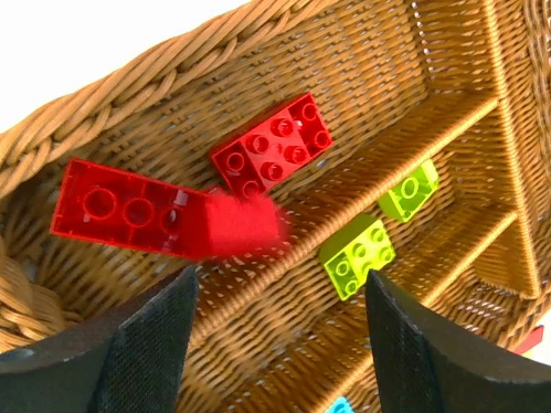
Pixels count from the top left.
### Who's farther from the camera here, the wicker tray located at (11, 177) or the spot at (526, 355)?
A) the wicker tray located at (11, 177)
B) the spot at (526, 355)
B

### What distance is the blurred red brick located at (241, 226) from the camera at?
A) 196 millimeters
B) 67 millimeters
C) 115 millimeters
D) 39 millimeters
A

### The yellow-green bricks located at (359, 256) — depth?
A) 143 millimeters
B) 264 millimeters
B

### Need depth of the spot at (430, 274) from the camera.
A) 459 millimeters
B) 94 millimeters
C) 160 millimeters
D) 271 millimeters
D

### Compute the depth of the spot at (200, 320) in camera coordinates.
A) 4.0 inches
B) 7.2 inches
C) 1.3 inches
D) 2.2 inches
B

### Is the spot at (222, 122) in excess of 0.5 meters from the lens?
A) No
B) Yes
A

